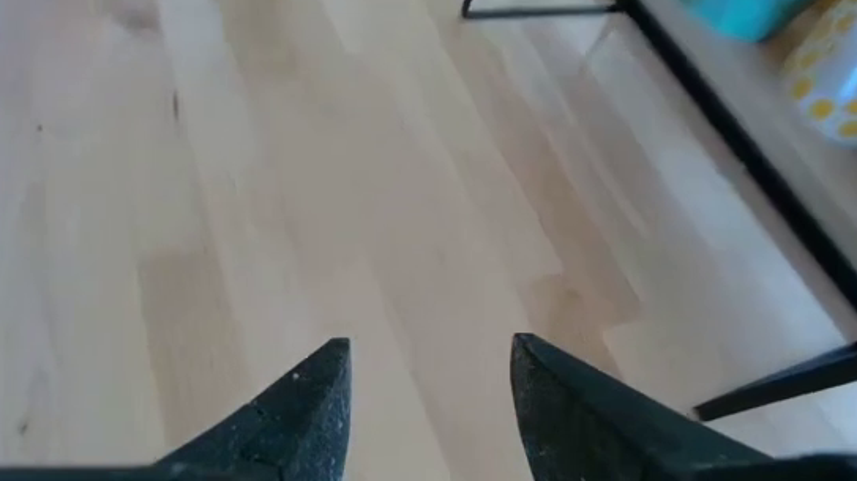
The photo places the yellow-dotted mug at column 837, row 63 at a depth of 24.0cm.
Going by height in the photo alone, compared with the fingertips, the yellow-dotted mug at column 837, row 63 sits higher.
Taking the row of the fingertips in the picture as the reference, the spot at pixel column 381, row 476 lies below it.
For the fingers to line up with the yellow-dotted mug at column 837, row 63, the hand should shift 20.4cm right.
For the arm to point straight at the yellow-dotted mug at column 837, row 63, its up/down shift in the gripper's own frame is 6.6cm up.
